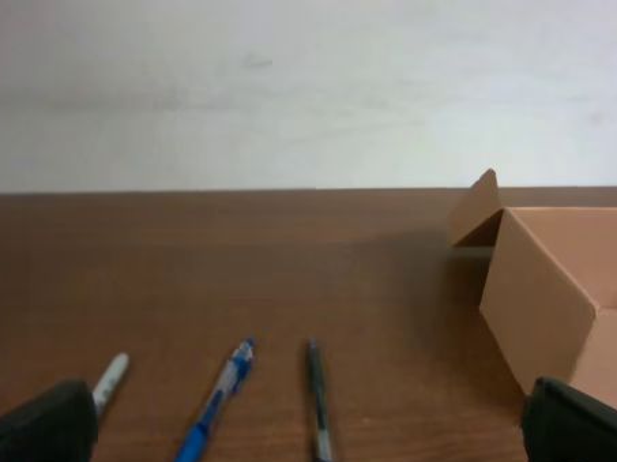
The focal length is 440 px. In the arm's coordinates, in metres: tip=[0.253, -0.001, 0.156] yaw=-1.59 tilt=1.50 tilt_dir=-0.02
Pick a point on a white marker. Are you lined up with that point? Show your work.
White marker: pixel (117, 365)
Where the gripper would land if lowered vertically: below the image
Gap right in the image: about -0.142 m
Gap up in the image: about 0.169 m
Image right, in the arm's axes = (cos(yaw), sin(yaw)) = (cos(-1.59), sin(-1.59)) = (-0.019, -1.000)
Image up, in the arm's axes = (-sin(yaw), cos(yaw)) = (1.000, -0.019)
Move = gap right * image right + gap up * image up = -0.142 * (-0.019, -1.000) + 0.169 * (1.000, -0.019) = (0.172, 0.139) m
Goal = tip + move = (0.253, -0.001) + (0.172, 0.139) = (0.425, 0.138) m
Distance to move = sqrt(0.172^2 + 0.139^2) = 0.221 m
Lined up (within 0.02 m)? 0.221 >= 0.02, so no
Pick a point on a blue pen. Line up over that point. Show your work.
Blue pen: pixel (236, 370)
Where the gripper would land if lowered vertically: below the image
Gap right in the image: about -0.055 m
Gap up in the image: about 0.168 m
Image right, in the arm's axes = (cos(yaw), sin(yaw)) = (cos(-1.59), sin(-1.59)) = (-0.019, -1.000)
Image up, in the arm's axes = (-sin(yaw), cos(yaw)) = (1.000, -0.019)
Move = gap right * image right + gap up * image up = -0.055 * (-0.019, -1.000) + 0.168 * (1.000, -0.019) = (0.169, 0.052) m
Goal = tip + move = (0.253, -0.001) + (0.169, 0.052) = (0.422, 0.051) m
Distance to move = sqrt(0.169^2 + 0.052^2) = 0.177 m
Lined up already (within 0.02 m)? 0.177 >= 0.02, so no
